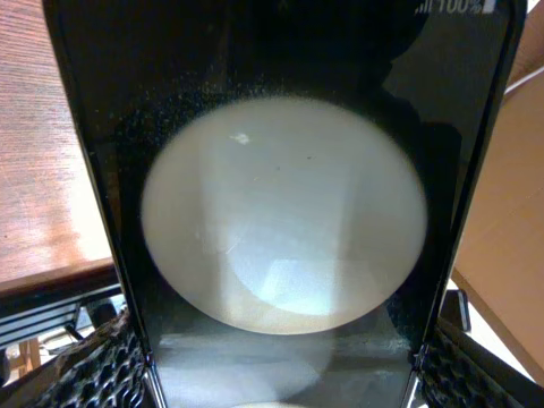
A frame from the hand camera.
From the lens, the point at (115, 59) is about 6 centimeters away.
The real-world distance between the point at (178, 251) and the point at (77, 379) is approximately 3 centimeters.
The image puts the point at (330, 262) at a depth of 8 centimeters.
